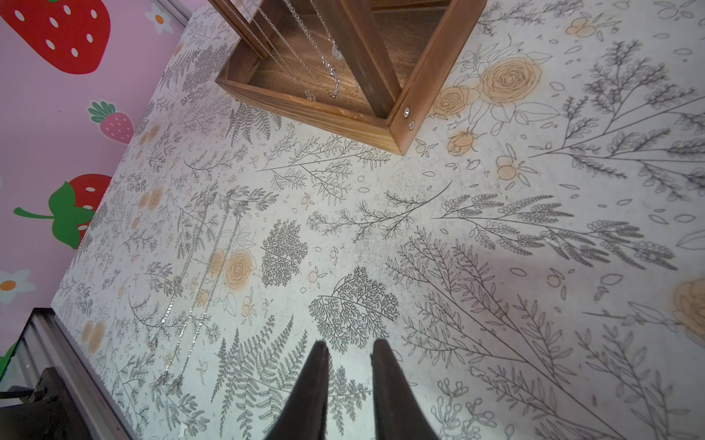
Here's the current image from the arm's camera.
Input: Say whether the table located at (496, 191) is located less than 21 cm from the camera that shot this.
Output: Yep
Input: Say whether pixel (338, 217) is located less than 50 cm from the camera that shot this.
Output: Yep
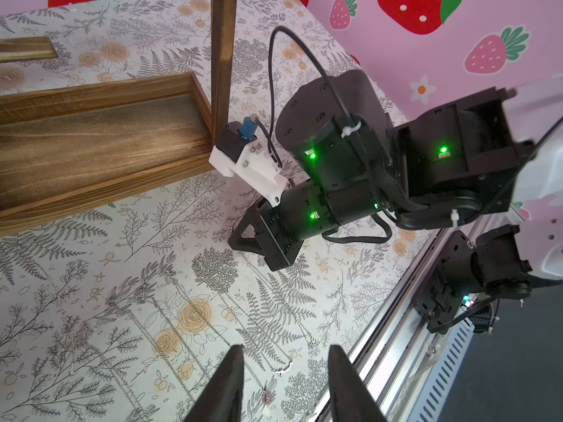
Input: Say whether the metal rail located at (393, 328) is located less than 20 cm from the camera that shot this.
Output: Nope
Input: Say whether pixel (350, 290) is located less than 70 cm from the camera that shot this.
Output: Yep
